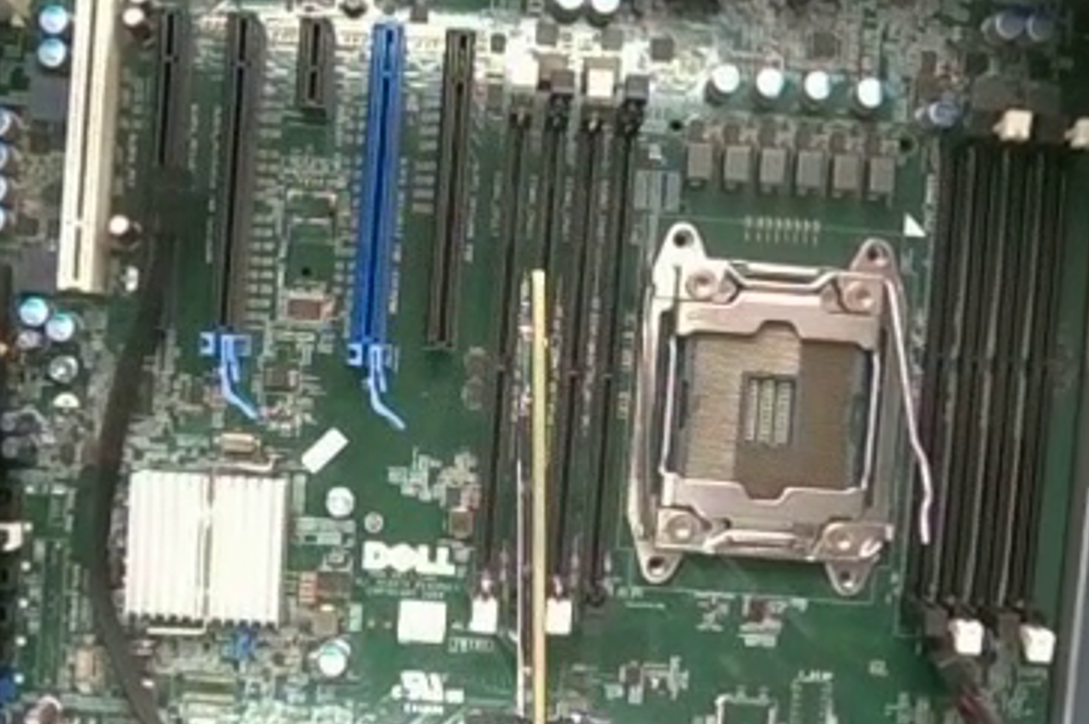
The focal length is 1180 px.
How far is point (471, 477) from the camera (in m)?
0.343
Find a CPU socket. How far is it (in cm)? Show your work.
Pixel: (764, 429)
Endpoints: (757, 558), (776, 265)
Size in the image = √((776 − 757)² + (558 − 265)²) = 294 px
Physical size ≈ 8.4 cm
Distance = focal length × physical size / size in the image = 1180 × 8.4 / 294 = 33.7 cm
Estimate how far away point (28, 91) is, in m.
0.335
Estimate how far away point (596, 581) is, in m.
0.339
